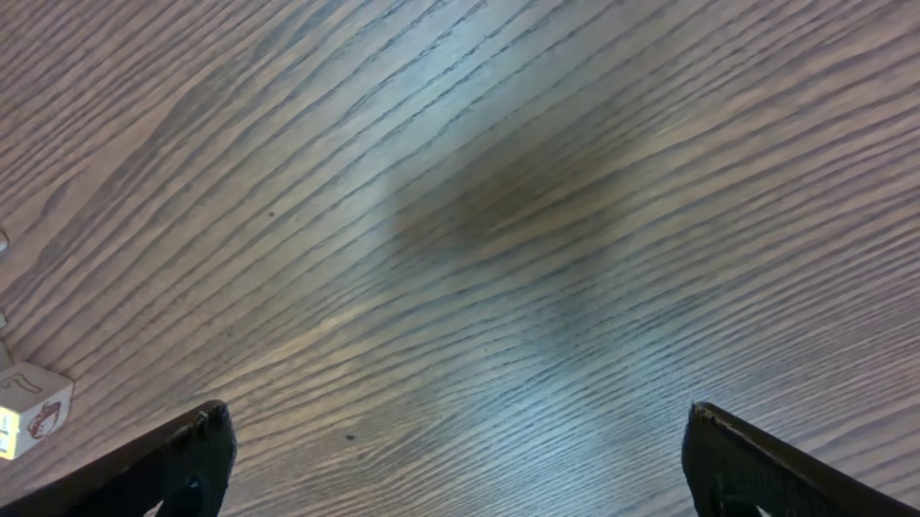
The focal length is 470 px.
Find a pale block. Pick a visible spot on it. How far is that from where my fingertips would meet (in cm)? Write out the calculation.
Where the fingertips would meet: at (454, 427), depth ≈ 9.5 cm
Pale block: at (36, 389), depth ≈ 23.6 cm
Ahead = object depth - fingertip depth = 23.6 - 9.5 = 14.1 cm
Right of the fingertips ≈ -21.4 cm
Down from the fingertips ≈ 3.3 cm
Straight-line distance = sqrt(ahead^2 + right^2 + down^2) = sqrt(14.1^2 + (-21.4)^2 + 3.3^2) = 25.8 cm
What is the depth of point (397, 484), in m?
0.251
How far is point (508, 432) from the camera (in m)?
0.236
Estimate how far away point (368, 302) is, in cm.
22.2
